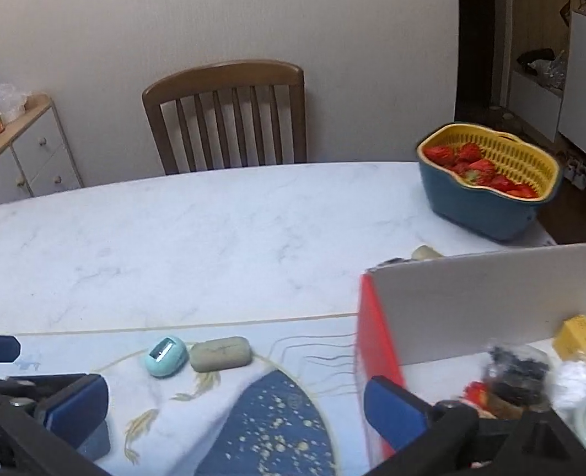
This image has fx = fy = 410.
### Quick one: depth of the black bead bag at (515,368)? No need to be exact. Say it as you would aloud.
twenty-seven centimetres

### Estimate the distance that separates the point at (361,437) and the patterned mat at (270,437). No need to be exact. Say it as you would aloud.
seven centimetres

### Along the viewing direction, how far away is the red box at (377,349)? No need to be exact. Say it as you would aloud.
twenty-three centimetres

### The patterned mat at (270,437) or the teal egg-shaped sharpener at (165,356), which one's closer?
the patterned mat

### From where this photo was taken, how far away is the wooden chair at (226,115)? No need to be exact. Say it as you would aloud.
one hundred nineteen centimetres

